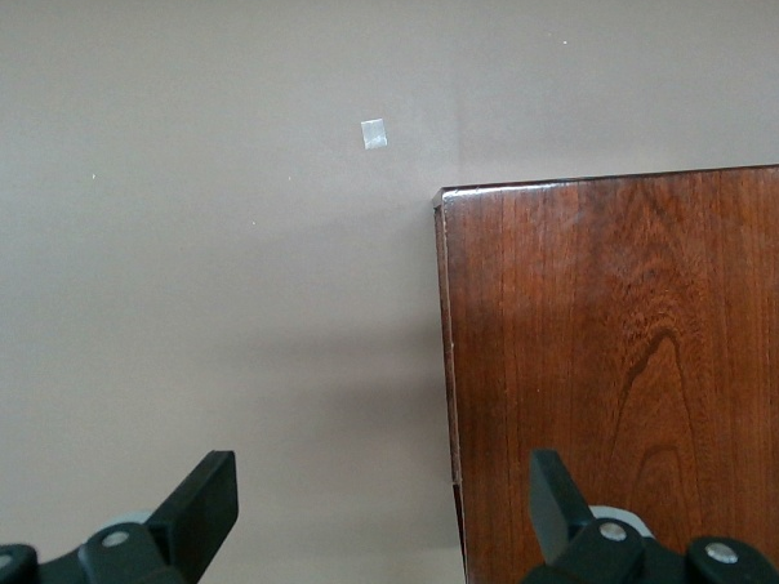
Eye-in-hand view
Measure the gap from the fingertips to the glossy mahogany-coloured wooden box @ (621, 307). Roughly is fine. Around 26 cm, I'd say.
